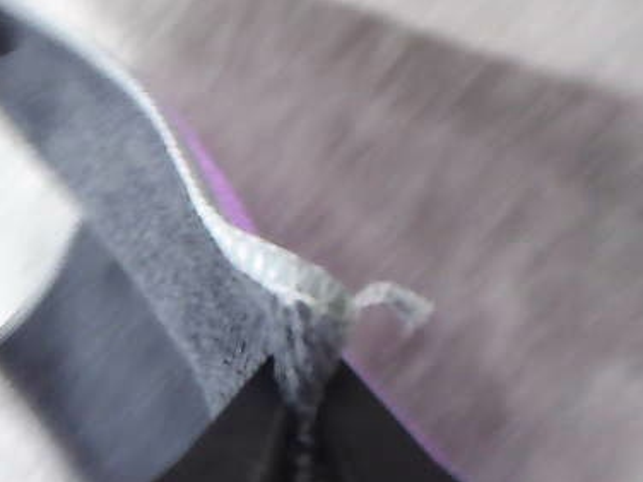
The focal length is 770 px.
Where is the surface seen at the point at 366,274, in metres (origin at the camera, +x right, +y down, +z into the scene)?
(0.013, 0.009, 0.216)

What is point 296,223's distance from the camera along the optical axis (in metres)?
0.24

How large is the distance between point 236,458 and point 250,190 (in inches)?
6.85

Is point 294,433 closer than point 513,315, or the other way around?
point 294,433

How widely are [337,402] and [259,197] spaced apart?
6.12 inches

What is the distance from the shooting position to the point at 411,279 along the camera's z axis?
204mm

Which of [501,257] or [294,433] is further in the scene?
[501,257]

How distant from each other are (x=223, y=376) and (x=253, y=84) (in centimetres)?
9.9

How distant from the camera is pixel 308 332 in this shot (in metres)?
0.10

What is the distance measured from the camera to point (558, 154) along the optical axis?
178 mm

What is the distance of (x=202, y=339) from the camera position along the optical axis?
9.73 inches

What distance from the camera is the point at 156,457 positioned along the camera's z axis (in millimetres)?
268

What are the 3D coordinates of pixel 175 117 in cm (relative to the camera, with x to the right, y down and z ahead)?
(-5.7, -4.8, 29.7)

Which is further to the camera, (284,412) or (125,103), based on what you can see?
(125,103)

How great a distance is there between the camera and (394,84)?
0.22m

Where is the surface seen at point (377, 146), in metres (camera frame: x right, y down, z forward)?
(0.016, -0.027, 0.219)

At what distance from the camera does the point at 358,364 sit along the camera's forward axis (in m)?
0.21

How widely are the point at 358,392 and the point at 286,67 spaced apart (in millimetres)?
165

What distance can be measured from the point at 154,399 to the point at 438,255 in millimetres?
126

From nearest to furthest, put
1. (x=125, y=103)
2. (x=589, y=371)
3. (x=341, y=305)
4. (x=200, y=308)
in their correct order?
1. (x=341, y=305)
2. (x=589, y=371)
3. (x=200, y=308)
4. (x=125, y=103)

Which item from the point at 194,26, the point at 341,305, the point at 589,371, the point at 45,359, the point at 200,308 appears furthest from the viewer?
the point at 45,359

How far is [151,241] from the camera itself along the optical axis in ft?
0.89

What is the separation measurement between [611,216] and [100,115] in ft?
0.60
